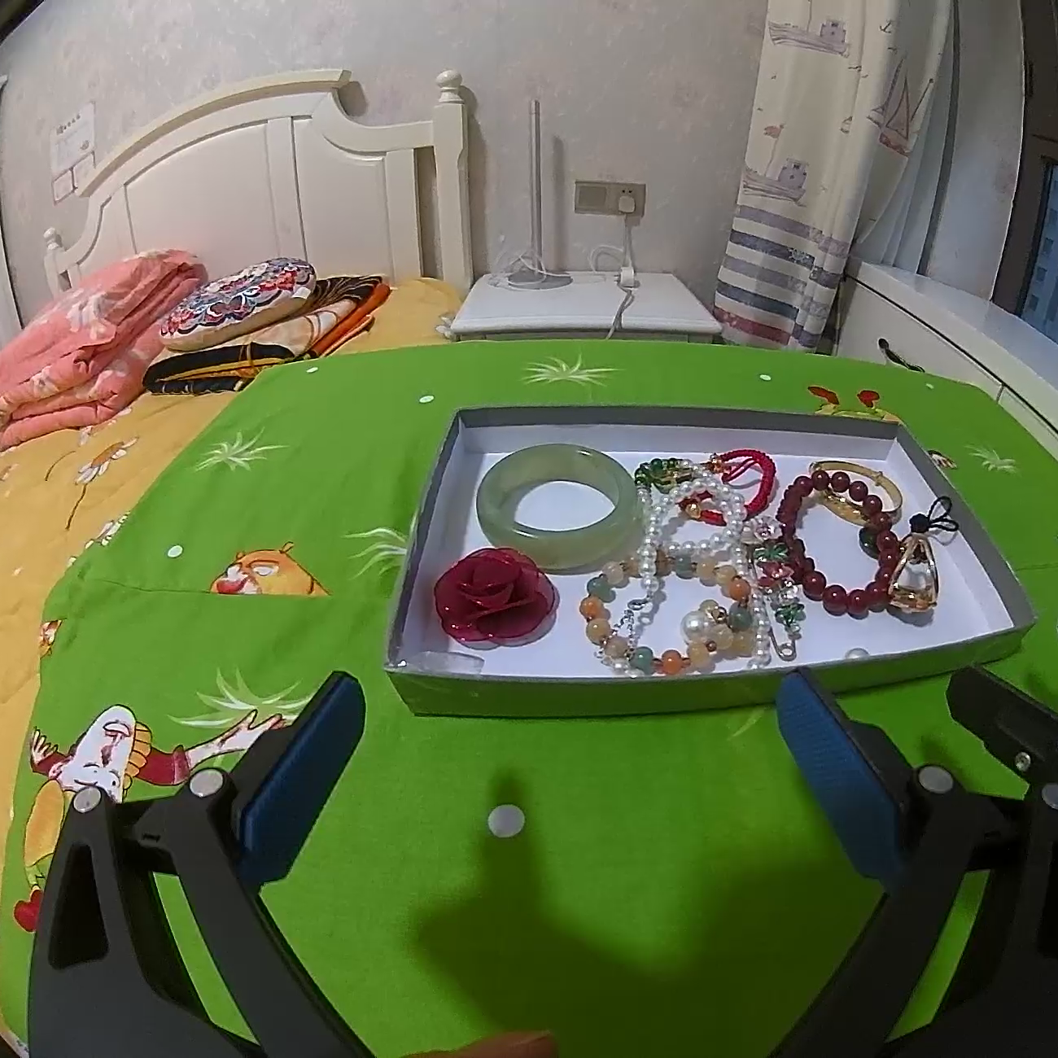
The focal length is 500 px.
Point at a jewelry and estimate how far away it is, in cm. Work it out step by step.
Position in the image: (557, 548)
Endpoints: (480, 525), (636, 490)
Size in pixels = √((636 − 480)² + (525 − 490)²) = 160 px
True size ≈ 7.6 cm
Depth = focal length × true size ÷ size in pixels = 500 × 7.6 ÷ 160 = 23.8 cm
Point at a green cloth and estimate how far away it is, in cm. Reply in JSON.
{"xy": [675, 898], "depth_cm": 12.8}
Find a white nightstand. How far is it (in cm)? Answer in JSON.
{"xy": [579, 310], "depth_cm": 92.1}
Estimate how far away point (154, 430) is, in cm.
67.2
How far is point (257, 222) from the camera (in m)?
0.94
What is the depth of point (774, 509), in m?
0.26
